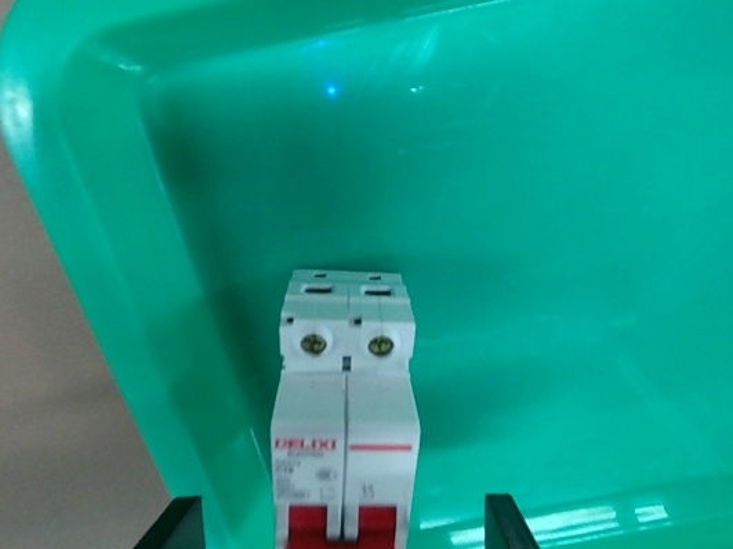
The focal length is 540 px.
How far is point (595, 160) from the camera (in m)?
0.169
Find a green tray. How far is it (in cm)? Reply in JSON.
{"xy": [569, 258], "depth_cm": 18.3}
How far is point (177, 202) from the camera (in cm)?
16.6
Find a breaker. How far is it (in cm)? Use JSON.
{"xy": [344, 417], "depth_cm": 13.6}
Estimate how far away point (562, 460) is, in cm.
22.1
